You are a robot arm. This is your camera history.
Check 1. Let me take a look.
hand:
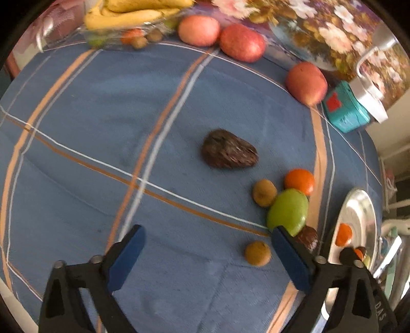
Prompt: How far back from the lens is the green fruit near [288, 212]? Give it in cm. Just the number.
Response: 12.5

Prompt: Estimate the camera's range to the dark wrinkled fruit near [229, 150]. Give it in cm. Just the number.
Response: 12.9

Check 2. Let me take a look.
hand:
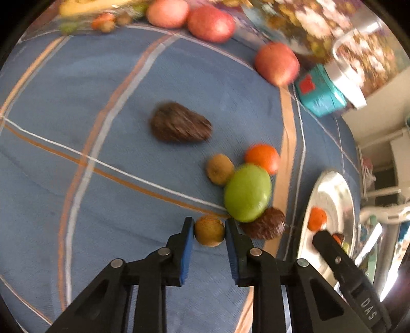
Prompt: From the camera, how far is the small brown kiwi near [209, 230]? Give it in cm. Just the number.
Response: 10.5

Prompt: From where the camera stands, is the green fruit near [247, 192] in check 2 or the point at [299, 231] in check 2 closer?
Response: green fruit near [247, 192] in check 2

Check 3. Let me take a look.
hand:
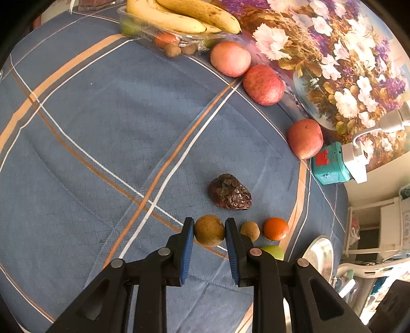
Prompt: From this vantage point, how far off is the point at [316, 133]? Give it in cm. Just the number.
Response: 22.5

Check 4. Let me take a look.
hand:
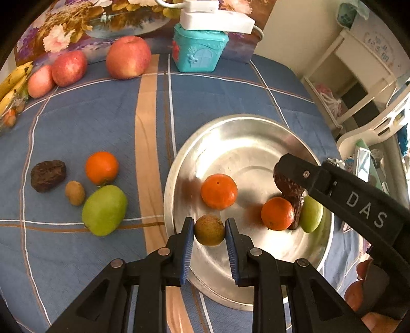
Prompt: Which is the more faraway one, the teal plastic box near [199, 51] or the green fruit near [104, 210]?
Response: teal plastic box

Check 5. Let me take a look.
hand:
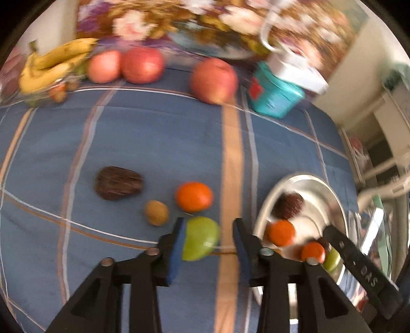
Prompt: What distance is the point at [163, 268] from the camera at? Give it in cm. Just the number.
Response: 6.8

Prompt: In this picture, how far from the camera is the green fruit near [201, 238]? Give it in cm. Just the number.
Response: 13.8

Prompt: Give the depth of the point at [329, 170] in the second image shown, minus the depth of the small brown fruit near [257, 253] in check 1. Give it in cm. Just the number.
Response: 5.9

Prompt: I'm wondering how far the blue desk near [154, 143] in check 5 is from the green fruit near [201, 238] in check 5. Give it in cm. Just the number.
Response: 12.6

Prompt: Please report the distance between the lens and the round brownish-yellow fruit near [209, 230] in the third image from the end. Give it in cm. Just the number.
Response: 10.1

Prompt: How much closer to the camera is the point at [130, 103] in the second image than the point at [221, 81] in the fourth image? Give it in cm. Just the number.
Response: 10.6

